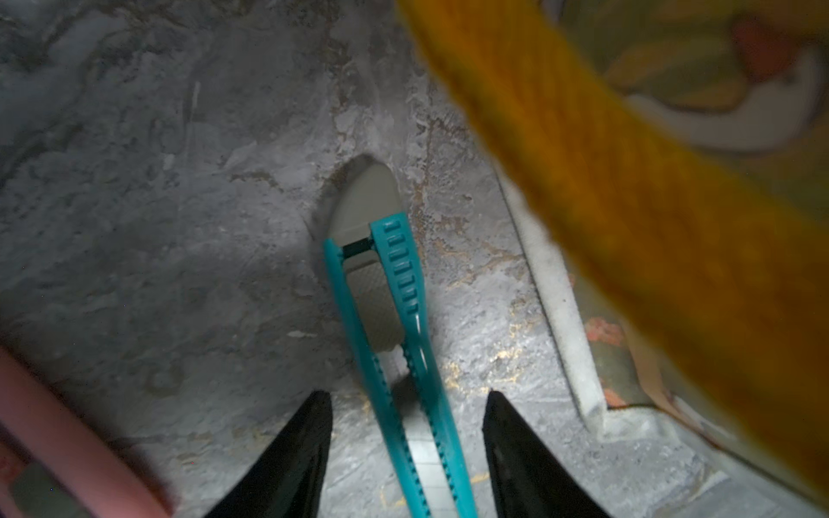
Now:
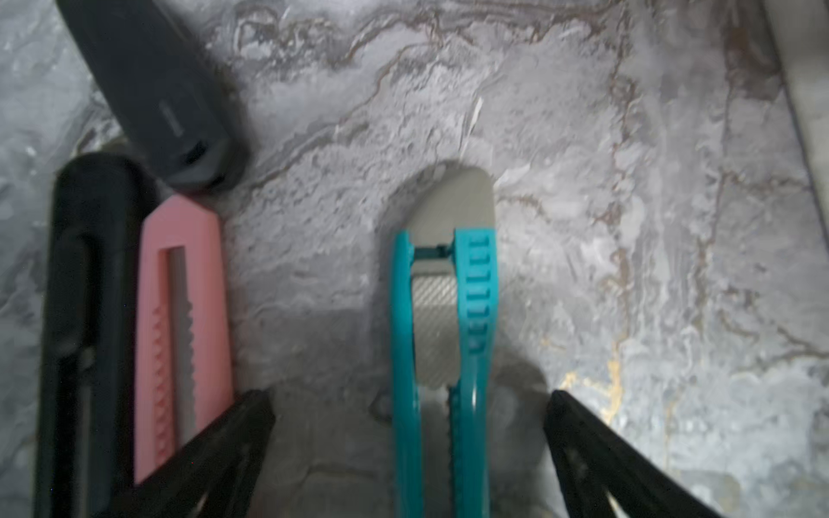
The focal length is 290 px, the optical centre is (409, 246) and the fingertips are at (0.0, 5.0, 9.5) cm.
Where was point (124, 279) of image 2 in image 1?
out of view
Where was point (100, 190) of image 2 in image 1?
out of view
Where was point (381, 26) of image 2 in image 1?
[72, 15]
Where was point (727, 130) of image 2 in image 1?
[430, 82]
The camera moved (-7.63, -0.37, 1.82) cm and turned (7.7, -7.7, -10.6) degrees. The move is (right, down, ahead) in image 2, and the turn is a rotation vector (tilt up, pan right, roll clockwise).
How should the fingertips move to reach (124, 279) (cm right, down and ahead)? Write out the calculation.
In image 1: out of view, so can't triangulate
Depth ≈ 8.6 cm
Right of the camera = (x - centre x) * depth / focal length = (124 - 409) * 8.6 / 290 = -8.5 cm
Down from the camera = (y - centre y) * depth / focal length = (279 - 246) * 8.6 / 290 = 1.0 cm
Offset = (right, down, depth) - fingertips = (-8.5, 1.0, 8.6) - (0.0, 5.0, 9.5) = (-8.5, -4.0, -0.9) cm
Between the fingers? no
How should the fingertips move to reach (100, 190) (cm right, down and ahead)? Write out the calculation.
In image 1: out of view, so can't triangulate
Depth ≈ 8.9 cm
Right of the camera = (x - centre x) * depth / focal length = (100 - 409) * 8.9 / 290 = -9.5 cm
Down from the camera = (y - centre y) * depth / focal length = (190 - 246) * 8.9 / 290 = -1.7 cm
Offset = (right, down, depth) - fingertips = (-9.5, -1.7, 8.9) - (0.0, 5.0, 9.5) = (-9.5, -6.7, -0.6) cm
Between the fingers? no
